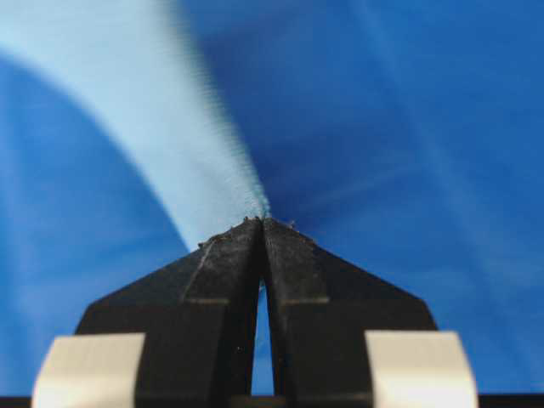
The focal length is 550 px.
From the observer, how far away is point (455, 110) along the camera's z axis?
14.73 inches

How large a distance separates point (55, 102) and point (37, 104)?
0.013 m

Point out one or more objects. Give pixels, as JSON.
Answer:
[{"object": "towel", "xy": [178, 120]}]

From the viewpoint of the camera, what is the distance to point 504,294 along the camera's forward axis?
330mm

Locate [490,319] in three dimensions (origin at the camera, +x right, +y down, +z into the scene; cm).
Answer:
(13.1, 6.3, 32.6)

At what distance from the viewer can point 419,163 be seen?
36.6cm

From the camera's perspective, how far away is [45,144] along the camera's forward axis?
1.254 feet

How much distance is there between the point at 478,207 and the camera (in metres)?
0.349

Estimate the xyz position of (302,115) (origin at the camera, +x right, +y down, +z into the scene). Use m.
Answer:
(0.024, -0.068, 0.387)

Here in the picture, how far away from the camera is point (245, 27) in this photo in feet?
1.360

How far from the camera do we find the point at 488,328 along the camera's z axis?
32.4 centimetres

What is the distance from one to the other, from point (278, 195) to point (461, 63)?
15.9 cm

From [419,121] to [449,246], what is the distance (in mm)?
89

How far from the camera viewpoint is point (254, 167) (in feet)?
1.230

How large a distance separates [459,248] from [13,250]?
0.933 ft
